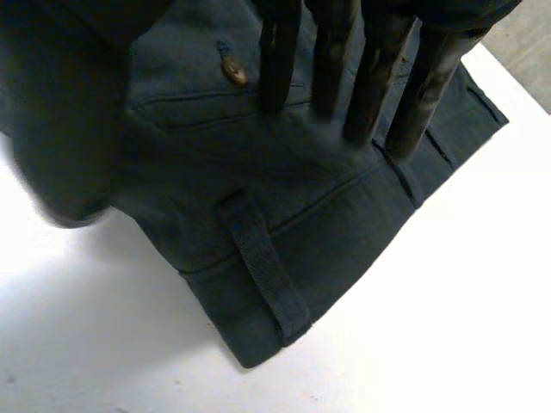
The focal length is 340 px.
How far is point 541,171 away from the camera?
38.7 centimetres

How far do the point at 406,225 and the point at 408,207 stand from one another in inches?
0.45

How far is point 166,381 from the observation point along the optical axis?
0.366 ft

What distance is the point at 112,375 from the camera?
0.347ft

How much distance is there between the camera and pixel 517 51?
2.027ft

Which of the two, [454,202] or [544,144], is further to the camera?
[544,144]

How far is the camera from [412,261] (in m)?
0.196

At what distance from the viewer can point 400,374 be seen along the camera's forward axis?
153mm

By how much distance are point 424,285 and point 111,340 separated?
0.524 ft

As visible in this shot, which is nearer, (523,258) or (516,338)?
(516,338)

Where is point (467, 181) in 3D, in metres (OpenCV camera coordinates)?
(0.163, -0.018, 0.281)

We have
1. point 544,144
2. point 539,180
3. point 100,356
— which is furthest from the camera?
point 544,144

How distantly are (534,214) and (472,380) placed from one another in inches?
8.34

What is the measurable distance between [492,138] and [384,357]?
31.6 centimetres

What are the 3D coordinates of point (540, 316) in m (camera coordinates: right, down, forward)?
(0.179, 0.075, 0.225)

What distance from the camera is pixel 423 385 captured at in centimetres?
15.6

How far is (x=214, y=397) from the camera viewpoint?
0.115 m

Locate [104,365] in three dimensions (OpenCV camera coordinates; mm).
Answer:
(-53, 51, 107)

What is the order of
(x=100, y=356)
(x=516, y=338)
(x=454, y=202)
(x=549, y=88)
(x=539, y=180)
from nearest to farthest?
(x=100, y=356), (x=516, y=338), (x=454, y=202), (x=539, y=180), (x=549, y=88)

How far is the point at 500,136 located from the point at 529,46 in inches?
14.28

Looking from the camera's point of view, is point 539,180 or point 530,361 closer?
point 530,361

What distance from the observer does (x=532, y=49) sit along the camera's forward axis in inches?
23.67

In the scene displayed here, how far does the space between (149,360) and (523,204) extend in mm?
341
